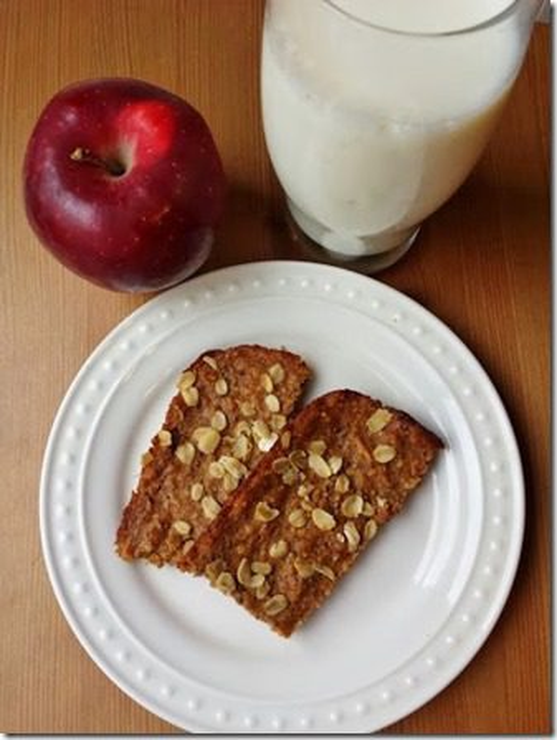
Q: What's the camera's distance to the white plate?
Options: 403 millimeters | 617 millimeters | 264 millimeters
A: 617 millimeters
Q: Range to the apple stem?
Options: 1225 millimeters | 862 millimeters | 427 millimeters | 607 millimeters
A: 607 millimeters
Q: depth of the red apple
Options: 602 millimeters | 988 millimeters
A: 602 millimeters
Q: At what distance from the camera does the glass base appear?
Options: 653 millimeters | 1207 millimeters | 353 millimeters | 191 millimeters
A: 653 millimeters
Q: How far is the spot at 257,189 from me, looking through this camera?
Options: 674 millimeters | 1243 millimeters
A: 674 millimeters
